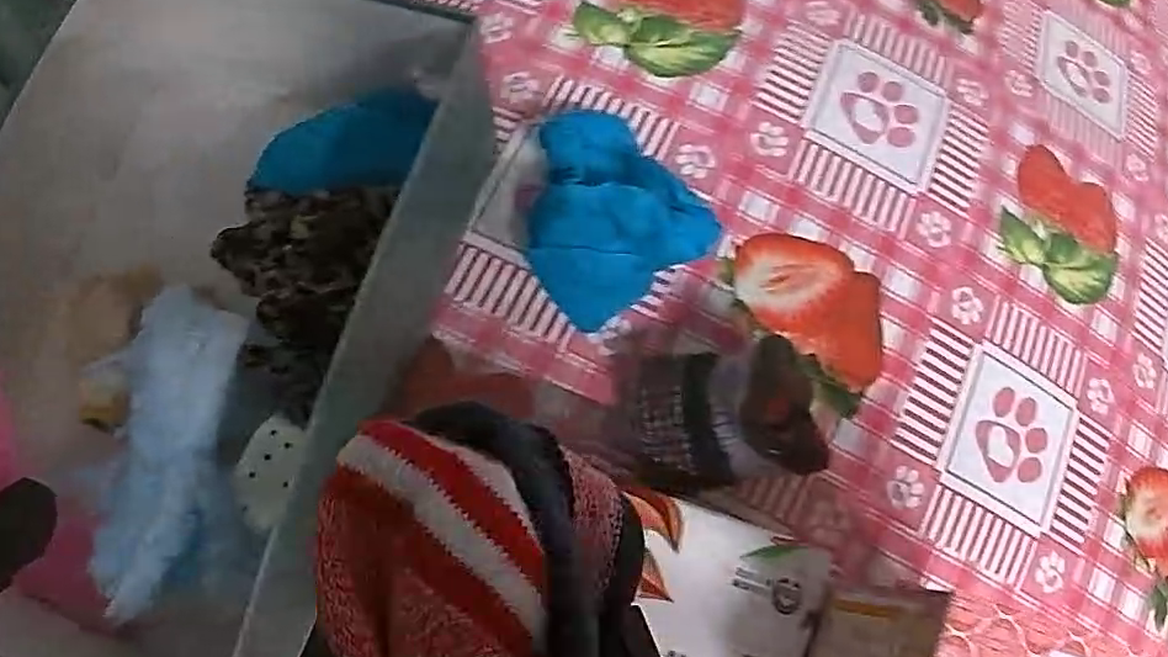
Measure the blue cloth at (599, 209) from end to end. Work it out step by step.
Actual size ≈ 8.1 cm
Endpoints: (541, 125), (651, 284)
Size in the image = √((651 − 541)² + (284 − 125)²) = 193 px
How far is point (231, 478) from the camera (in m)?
0.283
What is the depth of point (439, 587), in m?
0.098
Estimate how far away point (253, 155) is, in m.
0.350
